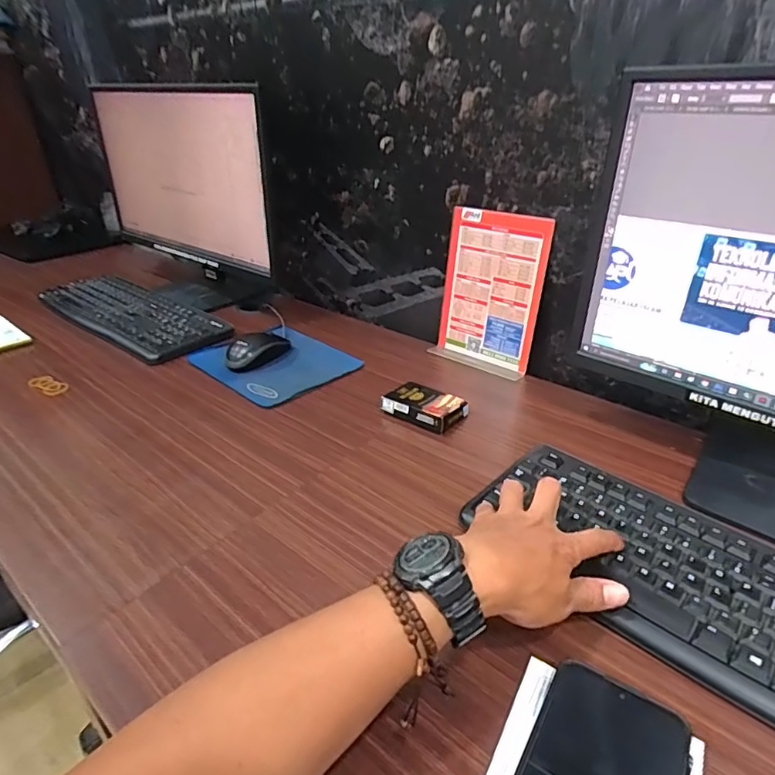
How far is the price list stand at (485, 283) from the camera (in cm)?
73.2
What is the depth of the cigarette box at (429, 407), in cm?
63.6
